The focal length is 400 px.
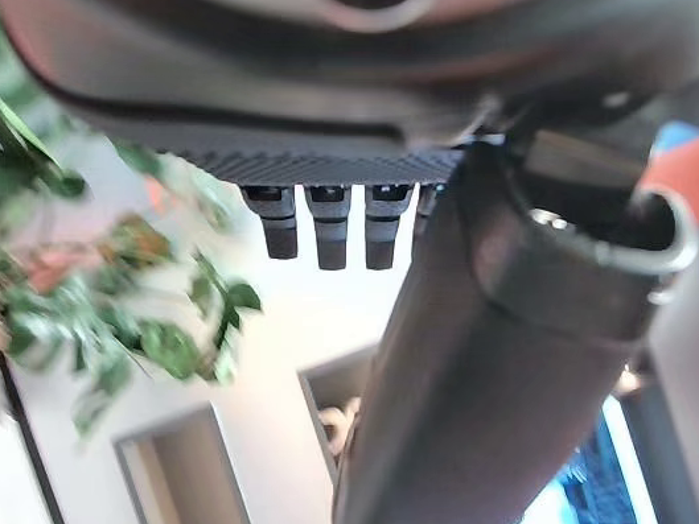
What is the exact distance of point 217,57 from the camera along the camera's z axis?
0.051m

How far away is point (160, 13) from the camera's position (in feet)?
0.156

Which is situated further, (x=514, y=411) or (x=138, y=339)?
(x=138, y=339)

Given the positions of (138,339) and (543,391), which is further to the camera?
(138,339)

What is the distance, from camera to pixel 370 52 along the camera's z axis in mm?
49

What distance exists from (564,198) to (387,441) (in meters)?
0.050

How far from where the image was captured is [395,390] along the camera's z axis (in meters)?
0.069

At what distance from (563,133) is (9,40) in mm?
72

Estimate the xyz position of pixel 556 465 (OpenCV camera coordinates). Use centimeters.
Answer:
(3.4, 3.4, 6.4)

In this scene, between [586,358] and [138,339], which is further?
[138,339]

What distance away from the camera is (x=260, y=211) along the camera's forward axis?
14.3cm

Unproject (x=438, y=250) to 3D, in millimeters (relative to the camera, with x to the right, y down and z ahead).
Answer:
(13, -2, 60)

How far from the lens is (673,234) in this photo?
0.169 ft

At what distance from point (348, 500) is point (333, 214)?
99mm

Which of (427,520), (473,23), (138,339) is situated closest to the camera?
(473,23)

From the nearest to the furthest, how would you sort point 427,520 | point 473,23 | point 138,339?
point 473,23, point 427,520, point 138,339

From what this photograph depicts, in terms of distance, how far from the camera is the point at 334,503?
0.096 meters

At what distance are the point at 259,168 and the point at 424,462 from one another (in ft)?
0.215

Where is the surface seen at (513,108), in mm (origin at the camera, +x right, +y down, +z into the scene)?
(22, -20, 54)

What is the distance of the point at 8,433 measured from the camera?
1.002 metres

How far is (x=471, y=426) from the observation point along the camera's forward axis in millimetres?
62

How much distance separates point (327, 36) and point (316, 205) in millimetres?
102
